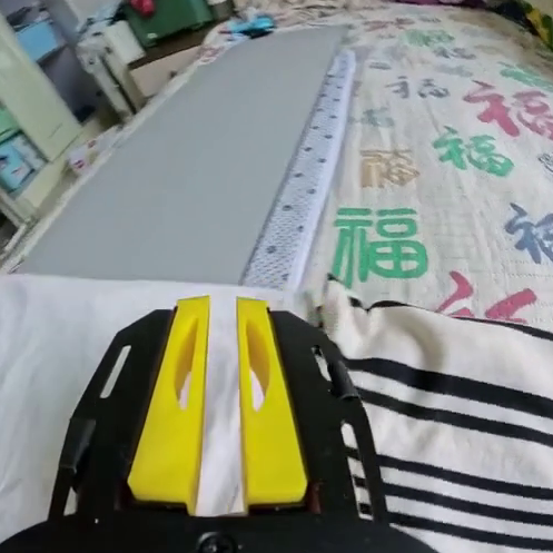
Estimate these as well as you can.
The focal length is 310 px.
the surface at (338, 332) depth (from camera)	249 mm
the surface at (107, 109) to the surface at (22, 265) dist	3115 mm
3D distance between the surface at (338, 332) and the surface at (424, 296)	123 mm
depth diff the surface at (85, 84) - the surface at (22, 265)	2028 mm
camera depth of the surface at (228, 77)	909 mm
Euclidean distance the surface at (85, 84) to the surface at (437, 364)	3759 mm
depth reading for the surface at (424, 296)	311 mm
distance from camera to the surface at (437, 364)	228 mm
